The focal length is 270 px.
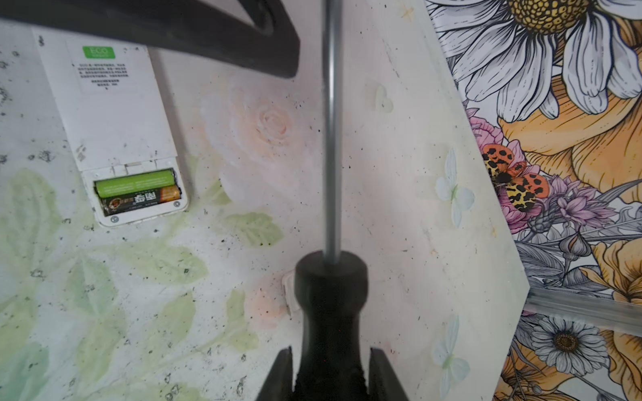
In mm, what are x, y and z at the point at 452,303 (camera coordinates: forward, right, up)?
(403, 202, -148)

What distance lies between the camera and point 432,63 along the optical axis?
0.40 meters

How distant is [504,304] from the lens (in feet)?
1.65

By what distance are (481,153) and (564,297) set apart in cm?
36.6

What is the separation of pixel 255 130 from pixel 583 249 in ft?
2.04

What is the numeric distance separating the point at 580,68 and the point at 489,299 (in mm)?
353

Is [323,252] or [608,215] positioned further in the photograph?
[608,215]

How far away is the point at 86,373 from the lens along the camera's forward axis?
0.17 m

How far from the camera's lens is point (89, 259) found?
18.0 centimetres

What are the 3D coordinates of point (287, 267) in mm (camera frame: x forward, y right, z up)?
(256, -31, -60)

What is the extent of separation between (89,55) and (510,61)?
491 millimetres

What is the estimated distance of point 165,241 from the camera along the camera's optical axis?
203 millimetres

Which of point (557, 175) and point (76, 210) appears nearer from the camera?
point (76, 210)

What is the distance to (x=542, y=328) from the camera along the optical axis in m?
0.57

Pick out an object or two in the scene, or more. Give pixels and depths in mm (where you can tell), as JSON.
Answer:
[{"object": "screwdriver", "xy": [332, 121]}, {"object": "white remote control", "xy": [115, 121], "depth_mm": 179}]

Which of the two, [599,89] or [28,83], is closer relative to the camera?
[28,83]

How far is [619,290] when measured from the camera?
48.8 centimetres

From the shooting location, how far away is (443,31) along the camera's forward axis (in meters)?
0.44
